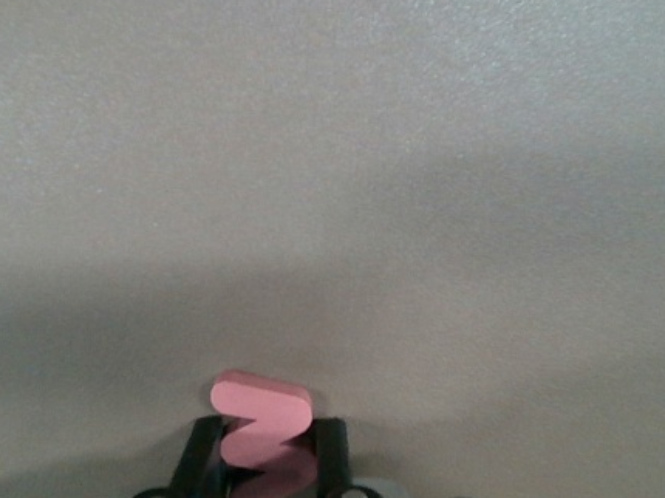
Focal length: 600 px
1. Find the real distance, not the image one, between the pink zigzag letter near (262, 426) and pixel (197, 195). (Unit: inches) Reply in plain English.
Measured point to point, the pink zigzag letter near (262, 426) and pixel (197, 195) are 2.3 inches apart.
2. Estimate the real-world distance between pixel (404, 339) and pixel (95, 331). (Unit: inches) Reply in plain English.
Pixel (404, 339) and pixel (95, 331) sit about 3.1 inches from each other.
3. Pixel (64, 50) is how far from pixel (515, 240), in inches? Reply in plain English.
The estimated distance from pixel (64, 50) to pixel (515, 240) is 4.8 inches.
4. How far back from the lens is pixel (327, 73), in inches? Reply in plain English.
The distance between the camera and pixel (327, 73) comes out to 5.7 inches.
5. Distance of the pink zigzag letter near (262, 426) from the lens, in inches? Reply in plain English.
The scene depth at the pink zigzag letter near (262, 426) is 5.9 inches.
